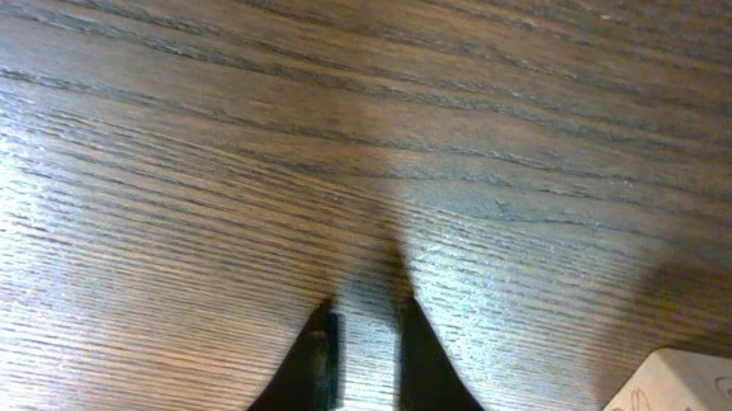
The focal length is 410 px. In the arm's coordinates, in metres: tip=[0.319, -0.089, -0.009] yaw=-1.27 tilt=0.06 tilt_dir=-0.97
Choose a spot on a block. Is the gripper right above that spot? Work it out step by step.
Block: at (681, 381)
Going straight down, the gripper lands at: (350, 321)
Error right in the picture ~ 0.080 m
Error up in the picture ~ -0.013 m
Picture right, in the arm's axes = (cos(yaw), sin(yaw)) = (cos(-1.27), sin(-1.27)) = (0.296, -0.955)
Picture up, in the arm's axes = (-sin(yaw), cos(yaw)) = (0.955, 0.296)
Move = error right * picture right + error up * picture up = 0.080 * (0.296, -0.955) + (-0.013) * (0.955, 0.296) = (0.011, -0.080) m
Target = tip + move = (0.319, -0.089) + (0.011, -0.080) = (0.330, -0.169) m
Length of the move = sqrt(0.011**2 + (-0.080)**2) = 0.081 m
Lined up (within 0.02 m)? 0.081 >= 0.02, so no
